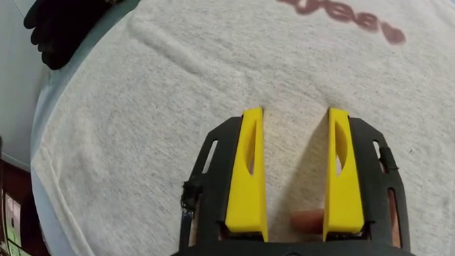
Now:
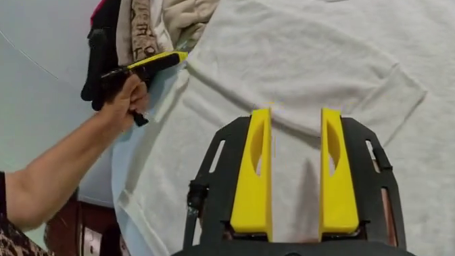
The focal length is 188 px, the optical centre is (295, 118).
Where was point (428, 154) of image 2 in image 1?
[448, 136]
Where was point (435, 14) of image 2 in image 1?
[445, 17]
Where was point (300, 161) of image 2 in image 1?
[308, 125]
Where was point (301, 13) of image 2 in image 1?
out of view
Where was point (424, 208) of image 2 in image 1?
[446, 193]
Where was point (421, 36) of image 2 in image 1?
[435, 30]
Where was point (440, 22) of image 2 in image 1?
[450, 24]
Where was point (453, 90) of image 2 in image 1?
out of view
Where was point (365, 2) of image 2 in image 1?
out of view
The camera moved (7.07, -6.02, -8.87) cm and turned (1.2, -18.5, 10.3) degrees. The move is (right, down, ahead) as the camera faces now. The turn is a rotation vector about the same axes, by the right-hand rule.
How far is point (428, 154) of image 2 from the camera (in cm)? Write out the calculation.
Match in image 1: (448, 136)
Lens distortion: too large to triangulate
Estimated depth ≈ 20.8 cm
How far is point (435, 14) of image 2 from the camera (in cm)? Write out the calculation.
Match in image 1: (445, 17)
Lens distortion: too large to triangulate
Estimated depth ≈ 26.6 cm
